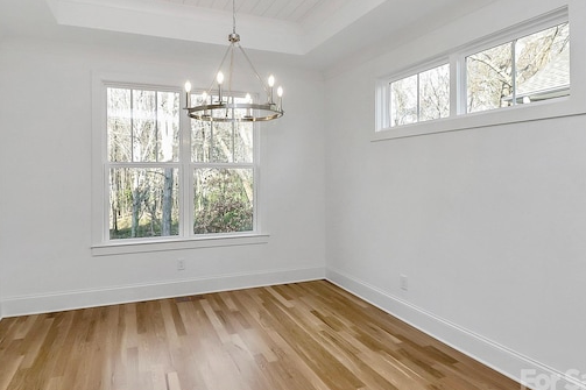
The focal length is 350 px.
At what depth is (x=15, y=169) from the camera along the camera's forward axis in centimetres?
316

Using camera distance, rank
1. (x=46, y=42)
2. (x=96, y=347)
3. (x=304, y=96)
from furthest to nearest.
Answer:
(x=304, y=96) > (x=46, y=42) > (x=96, y=347)

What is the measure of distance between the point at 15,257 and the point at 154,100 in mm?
2068

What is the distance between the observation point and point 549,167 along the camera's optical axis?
2.27m

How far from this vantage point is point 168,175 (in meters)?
3.87

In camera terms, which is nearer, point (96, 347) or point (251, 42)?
point (96, 347)

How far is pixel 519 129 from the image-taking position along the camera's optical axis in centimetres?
241

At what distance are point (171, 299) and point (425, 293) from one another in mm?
2520

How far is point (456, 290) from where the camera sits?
2873 millimetres

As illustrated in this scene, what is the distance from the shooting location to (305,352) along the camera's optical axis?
268 cm

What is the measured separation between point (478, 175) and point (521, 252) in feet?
1.95

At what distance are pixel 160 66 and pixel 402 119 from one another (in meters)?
2.59

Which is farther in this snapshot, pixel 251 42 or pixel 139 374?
pixel 251 42

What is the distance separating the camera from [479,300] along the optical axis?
2698 mm

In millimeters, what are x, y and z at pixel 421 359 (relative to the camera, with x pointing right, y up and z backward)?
(912, -1181, -2628)

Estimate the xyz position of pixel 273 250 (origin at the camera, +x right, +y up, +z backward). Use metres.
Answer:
(-0.26, -0.69, -4.34)

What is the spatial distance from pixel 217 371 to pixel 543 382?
2040mm

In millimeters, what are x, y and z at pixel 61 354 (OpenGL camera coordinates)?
(-1729, -1187, -2517)

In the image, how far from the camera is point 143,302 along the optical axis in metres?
3.63

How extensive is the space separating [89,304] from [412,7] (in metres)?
4.00

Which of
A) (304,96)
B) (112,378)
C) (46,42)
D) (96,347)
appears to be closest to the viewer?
(112,378)

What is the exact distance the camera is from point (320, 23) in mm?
3541
